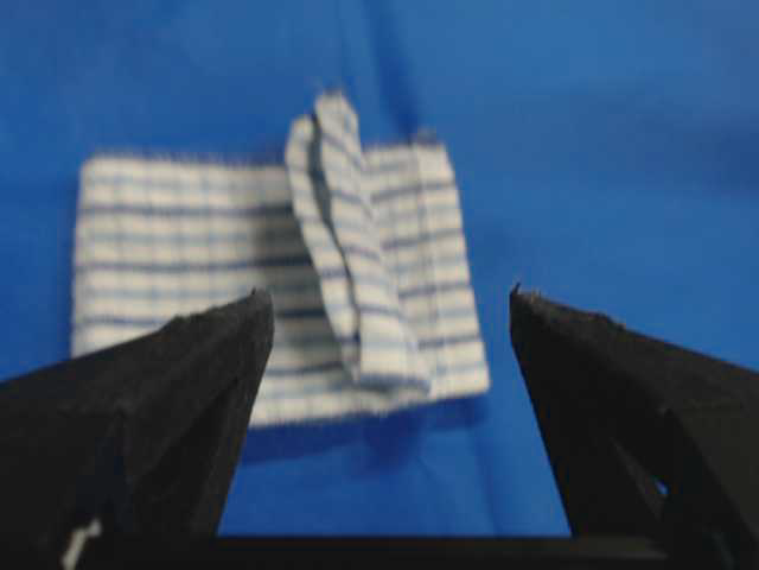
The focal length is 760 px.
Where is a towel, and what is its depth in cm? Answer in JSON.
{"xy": [178, 252], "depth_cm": 35.2}
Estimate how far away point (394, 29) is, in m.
0.425
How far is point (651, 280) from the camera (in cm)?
35.8
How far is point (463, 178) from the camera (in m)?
0.382
